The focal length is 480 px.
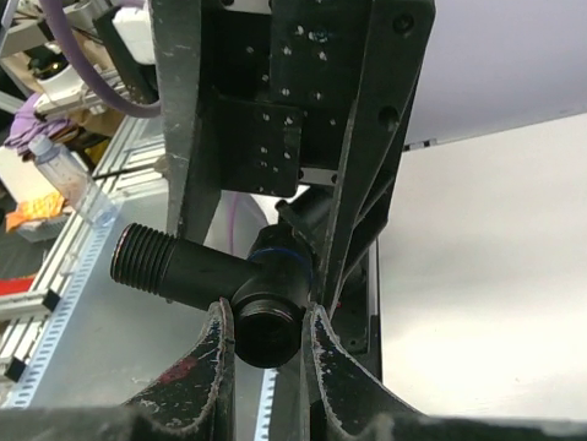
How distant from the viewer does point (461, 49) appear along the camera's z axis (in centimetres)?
68.9

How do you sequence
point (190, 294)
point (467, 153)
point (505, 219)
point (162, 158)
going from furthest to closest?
point (162, 158) → point (467, 153) → point (505, 219) → point (190, 294)

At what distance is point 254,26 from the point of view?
0.618 ft

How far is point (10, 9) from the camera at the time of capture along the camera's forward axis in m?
0.556

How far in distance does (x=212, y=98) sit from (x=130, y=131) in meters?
0.961

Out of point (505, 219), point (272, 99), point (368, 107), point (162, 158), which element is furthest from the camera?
point (162, 158)

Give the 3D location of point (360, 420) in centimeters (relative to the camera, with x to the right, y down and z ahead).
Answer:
(1.0, 2.8, 6.6)

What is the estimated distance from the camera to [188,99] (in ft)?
0.584

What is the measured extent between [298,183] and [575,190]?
0.481m

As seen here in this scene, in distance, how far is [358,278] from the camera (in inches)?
22.16

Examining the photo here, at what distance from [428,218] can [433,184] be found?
6.3 centimetres

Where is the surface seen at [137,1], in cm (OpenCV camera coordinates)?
(-15.1, -21.1, 47.3)

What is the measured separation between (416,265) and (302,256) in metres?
0.427

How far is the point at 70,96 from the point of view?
1.252 m

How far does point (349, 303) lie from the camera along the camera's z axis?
1.811 ft

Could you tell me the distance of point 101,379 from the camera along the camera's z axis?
1.986 feet

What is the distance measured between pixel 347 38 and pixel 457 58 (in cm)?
58.2

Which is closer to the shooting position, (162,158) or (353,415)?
(353,415)

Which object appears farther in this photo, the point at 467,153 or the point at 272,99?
the point at 467,153

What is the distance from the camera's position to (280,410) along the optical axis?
19.35 inches

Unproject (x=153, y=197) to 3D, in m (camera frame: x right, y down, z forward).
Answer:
(-0.251, -0.040, 0.864)

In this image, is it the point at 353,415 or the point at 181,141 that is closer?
the point at 353,415

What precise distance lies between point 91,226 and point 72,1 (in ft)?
1.209
